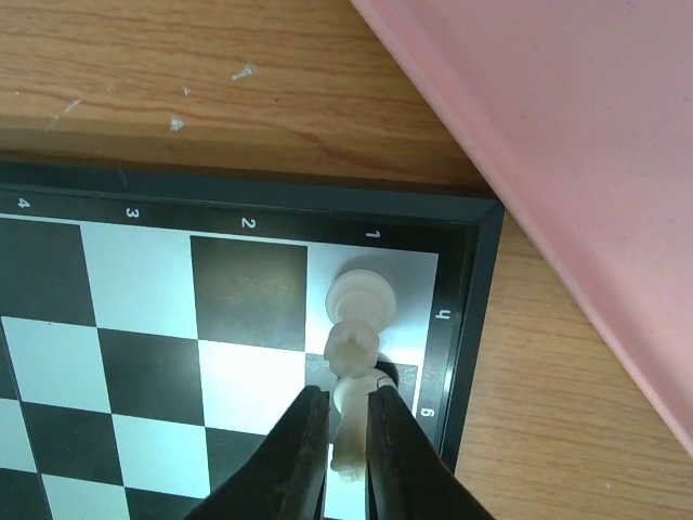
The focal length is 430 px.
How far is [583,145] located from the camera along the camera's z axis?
0.10m

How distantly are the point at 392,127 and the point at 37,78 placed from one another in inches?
3.91

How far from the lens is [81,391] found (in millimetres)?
134

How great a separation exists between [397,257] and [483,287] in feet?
0.07

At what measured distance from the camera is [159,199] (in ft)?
0.36

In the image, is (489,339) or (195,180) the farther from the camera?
(489,339)

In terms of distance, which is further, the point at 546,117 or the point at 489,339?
the point at 489,339

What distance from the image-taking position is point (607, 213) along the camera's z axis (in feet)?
0.36

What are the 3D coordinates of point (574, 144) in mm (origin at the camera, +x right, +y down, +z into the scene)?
(56, -28, 104)

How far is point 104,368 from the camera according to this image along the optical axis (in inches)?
5.11

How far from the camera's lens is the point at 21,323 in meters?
0.13

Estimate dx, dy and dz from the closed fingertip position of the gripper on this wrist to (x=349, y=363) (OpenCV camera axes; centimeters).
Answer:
(-0.1, -1.1, -0.3)

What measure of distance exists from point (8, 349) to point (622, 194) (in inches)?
7.24

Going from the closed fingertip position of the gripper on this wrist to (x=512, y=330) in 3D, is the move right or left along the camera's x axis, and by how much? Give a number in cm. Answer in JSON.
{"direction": "right", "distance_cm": 4.9}

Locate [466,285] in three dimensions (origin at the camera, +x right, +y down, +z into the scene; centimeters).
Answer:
(3.0, 0.7, 10.7)

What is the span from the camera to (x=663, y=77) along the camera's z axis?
9.7 cm

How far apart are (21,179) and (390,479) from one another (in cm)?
11.8

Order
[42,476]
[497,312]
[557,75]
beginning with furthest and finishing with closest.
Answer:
[42,476]
[497,312]
[557,75]

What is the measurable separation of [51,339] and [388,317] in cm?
10.3

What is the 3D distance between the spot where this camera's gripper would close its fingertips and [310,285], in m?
0.03

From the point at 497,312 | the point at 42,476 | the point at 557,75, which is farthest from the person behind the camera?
the point at 42,476

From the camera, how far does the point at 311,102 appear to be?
11.0 centimetres

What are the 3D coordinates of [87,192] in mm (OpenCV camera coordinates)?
(-68, -18, 110)

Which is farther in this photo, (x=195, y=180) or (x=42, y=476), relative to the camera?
(x=42, y=476)

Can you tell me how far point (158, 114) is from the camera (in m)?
0.12

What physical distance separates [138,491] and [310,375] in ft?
0.27

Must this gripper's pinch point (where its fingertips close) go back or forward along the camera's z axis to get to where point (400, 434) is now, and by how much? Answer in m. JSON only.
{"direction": "back", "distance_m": 0.026}
